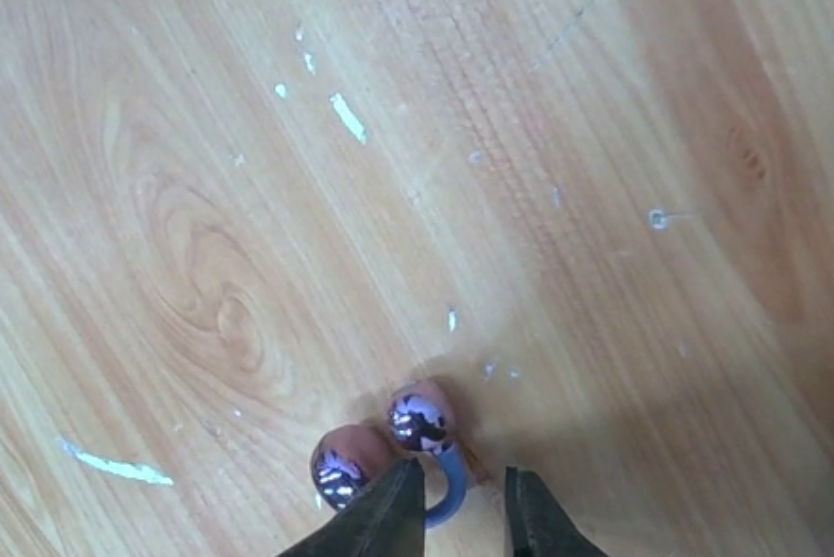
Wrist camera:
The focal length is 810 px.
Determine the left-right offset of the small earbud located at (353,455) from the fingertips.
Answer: It comes to 20 millimeters left.
